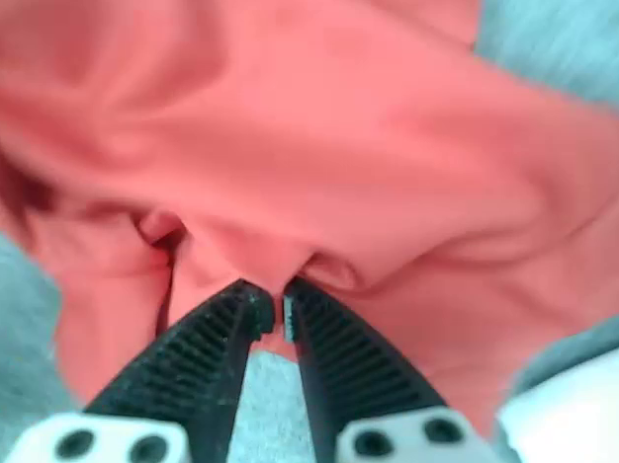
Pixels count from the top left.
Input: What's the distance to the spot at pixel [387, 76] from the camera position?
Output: about 14.6 cm
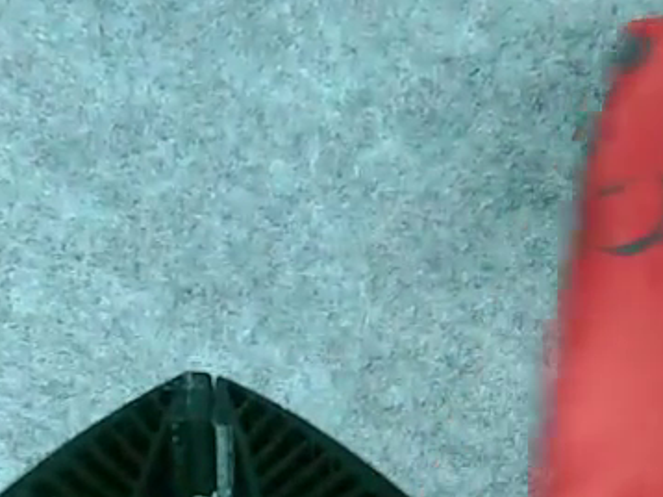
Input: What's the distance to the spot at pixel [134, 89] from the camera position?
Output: about 20.9 cm
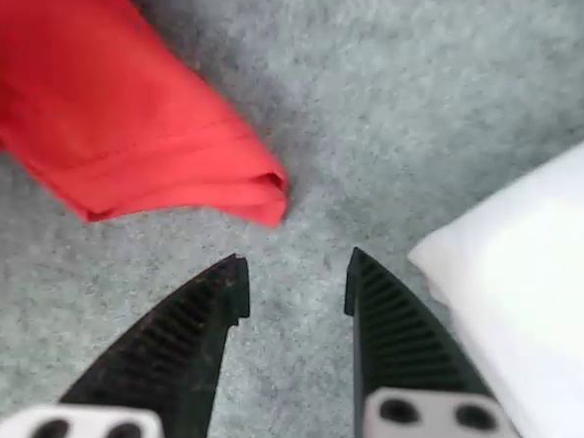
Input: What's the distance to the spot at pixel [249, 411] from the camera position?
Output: about 18.4 cm
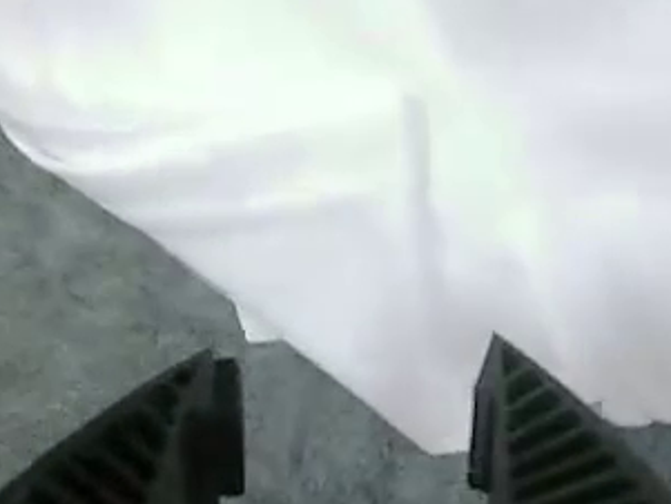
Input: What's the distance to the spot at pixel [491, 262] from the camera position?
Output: about 17.6 cm
